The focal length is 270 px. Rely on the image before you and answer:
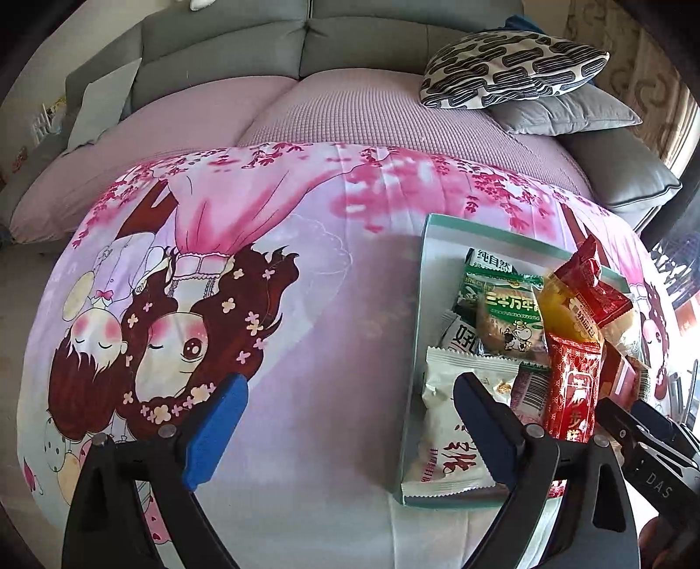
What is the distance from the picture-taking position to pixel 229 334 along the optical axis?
19.8 centimetres

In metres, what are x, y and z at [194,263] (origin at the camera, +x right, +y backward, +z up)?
(-0.150, -0.228, 0.037)

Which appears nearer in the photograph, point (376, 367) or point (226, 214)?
point (376, 367)

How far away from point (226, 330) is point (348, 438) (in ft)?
0.411

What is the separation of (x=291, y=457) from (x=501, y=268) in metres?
0.218

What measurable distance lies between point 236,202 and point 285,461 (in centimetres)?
25.9

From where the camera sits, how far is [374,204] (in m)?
0.268

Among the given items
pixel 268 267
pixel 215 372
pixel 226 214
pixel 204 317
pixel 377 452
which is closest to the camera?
pixel 377 452

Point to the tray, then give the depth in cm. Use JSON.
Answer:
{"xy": [426, 262], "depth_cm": 23.2}

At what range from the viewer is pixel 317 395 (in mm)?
178

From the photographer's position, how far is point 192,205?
0.260 m

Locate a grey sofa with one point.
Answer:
(262, 47)

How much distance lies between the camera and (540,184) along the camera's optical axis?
0.312 metres

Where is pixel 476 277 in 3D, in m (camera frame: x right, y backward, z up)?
(0.092, -0.178, 0.017)

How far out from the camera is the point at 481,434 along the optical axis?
0.081m

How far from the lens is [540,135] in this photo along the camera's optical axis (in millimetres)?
389

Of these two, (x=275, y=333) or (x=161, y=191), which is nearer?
(x=275, y=333)

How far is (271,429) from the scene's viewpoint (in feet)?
0.543

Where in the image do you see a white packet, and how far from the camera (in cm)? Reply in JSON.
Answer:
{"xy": [450, 420], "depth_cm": 13.0}

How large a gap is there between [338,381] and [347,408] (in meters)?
0.020
